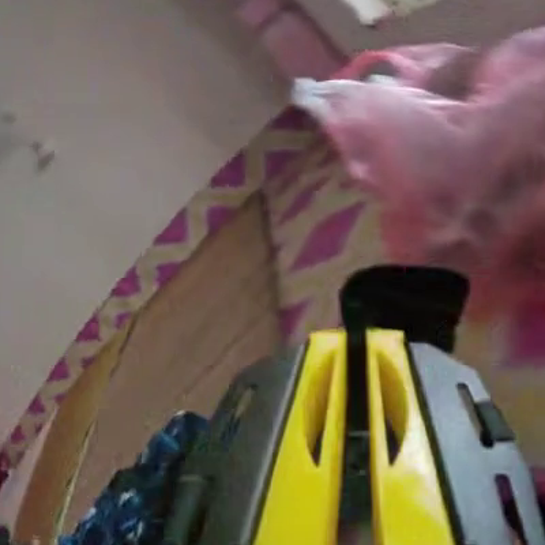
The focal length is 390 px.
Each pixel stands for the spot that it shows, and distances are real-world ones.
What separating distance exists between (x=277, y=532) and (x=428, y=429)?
0.127 ft

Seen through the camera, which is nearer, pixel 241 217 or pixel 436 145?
pixel 436 145

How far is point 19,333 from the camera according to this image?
219.0 centimetres

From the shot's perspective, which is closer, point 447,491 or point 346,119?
point 447,491

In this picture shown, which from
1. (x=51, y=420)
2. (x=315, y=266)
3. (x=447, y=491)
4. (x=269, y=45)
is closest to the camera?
(x=447, y=491)

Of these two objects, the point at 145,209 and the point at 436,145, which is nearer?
the point at 436,145

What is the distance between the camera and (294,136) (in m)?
1.81

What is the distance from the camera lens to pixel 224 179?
74.29 inches

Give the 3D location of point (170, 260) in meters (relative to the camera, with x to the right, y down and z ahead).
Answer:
(-0.531, -0.067, 2.030)

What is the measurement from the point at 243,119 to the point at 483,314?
1.62m

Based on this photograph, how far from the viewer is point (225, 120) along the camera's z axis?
1.79 metres

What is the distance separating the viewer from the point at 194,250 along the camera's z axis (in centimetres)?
200.0

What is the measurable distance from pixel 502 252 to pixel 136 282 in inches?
76.75

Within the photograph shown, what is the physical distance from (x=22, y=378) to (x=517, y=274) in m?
2.85

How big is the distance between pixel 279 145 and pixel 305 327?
53.19 inches

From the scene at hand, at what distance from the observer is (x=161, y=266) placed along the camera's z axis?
80.32 inches

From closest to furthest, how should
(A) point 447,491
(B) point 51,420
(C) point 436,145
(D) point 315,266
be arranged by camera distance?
(A) point 447,491
(C) point 436,145
(D) point 315,266
(B) point 51,420

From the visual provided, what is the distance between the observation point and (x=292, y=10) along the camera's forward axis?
4.592ft

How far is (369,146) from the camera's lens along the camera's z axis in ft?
1.57

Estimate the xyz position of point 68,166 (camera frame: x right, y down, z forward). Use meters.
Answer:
(-1.029, -0.539, 1.830)

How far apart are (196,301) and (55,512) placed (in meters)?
0.89

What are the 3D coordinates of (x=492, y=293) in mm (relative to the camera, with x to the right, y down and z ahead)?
(262, 20, 413)

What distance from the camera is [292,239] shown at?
1044 millimetres
